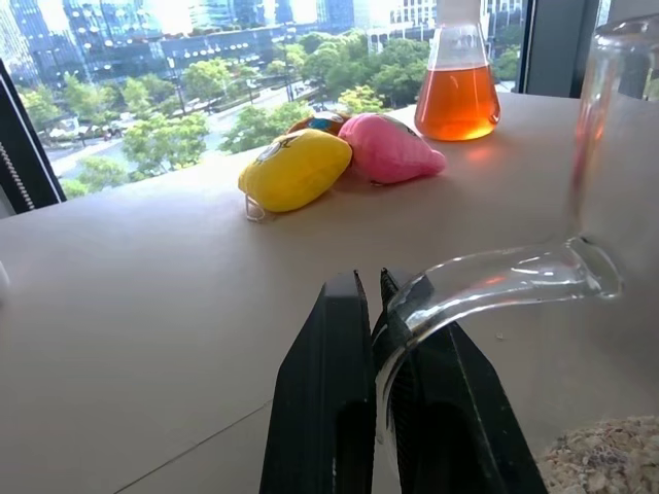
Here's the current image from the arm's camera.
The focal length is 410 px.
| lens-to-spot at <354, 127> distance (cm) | 37 |
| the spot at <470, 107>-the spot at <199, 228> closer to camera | spot at <199, 228> |
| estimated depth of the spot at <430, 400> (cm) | 6 |
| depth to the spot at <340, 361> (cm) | 7 |
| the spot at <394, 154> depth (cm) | 36 |
